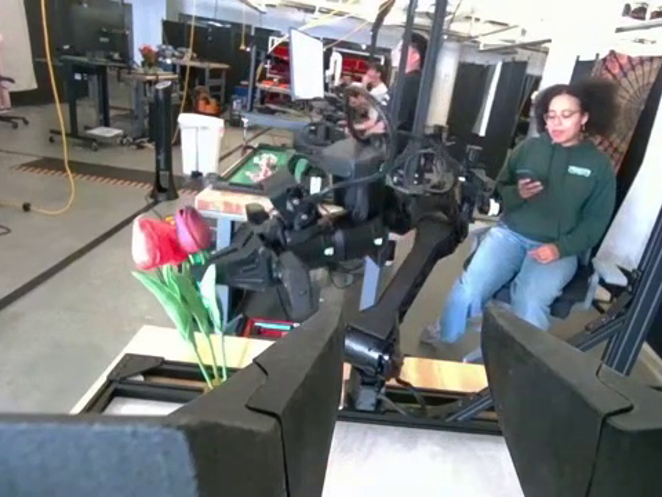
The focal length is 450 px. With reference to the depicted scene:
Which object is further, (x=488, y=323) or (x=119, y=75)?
(x=119, y=75)

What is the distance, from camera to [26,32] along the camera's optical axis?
5.43 meters

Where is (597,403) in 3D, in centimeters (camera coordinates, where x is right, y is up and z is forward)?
(3.7, -2.2, 5.8)

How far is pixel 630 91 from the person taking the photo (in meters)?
2.93

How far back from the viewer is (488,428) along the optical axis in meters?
0.66

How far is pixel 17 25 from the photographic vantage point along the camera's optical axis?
5.37 metres

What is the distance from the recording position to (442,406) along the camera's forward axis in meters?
0.69

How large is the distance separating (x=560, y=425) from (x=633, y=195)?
3225mm

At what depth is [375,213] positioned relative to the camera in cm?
50.0

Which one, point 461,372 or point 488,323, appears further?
point 461,372

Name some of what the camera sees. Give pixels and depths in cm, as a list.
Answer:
- red heads [171,238]: 44.4 cm

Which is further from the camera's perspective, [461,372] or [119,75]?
[119,75]

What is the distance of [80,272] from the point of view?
2782mm

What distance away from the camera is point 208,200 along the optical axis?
1.65 m

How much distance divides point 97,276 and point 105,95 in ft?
11.53

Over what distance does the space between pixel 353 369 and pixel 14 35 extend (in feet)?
21.07

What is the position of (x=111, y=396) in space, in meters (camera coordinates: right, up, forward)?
(-0.309, -0.211, 0.663)

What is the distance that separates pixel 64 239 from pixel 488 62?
156.58 inches
